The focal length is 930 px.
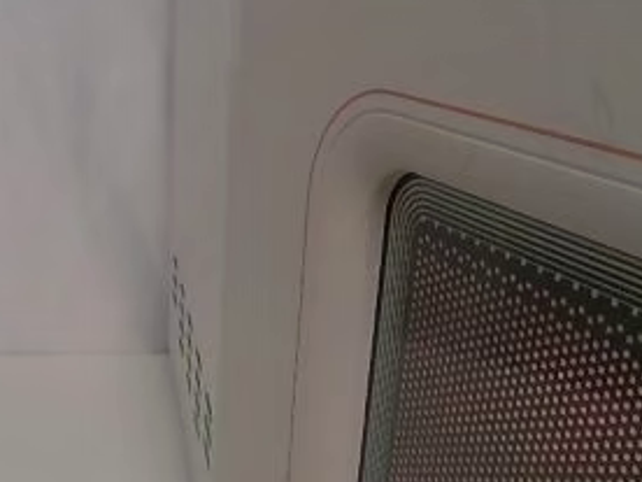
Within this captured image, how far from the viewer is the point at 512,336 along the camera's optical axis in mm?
174

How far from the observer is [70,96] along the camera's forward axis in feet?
1.683

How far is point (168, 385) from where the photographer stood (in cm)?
53.2

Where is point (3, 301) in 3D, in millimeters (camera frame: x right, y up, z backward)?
(-193, -36, -544)

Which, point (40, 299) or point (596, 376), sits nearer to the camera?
point (596, 376)

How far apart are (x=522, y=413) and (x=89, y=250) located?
1.349 feet

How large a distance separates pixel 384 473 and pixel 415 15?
0.102 meters

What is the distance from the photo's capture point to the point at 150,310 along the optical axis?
1.852 feet

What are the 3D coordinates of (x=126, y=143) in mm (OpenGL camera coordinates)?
(-112, 56, -529)

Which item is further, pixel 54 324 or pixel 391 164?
pixel 54 324

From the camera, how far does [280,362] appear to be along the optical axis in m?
0.237

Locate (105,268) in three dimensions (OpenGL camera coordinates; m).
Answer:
(-0.131, -0.017, -0.551)

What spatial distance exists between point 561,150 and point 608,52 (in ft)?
0.054

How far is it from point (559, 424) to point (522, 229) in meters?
0.035

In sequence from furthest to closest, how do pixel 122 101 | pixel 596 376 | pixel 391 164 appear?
pixel 122 101
pixel 391 164
pixel 596 376

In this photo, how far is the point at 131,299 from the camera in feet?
1.837

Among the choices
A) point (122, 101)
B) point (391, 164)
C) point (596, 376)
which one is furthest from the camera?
point (122, 101)

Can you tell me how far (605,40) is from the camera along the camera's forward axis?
141mm

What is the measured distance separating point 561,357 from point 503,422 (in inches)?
0.85

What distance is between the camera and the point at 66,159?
1.721ft

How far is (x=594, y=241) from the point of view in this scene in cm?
15.2

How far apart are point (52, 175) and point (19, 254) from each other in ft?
0.173
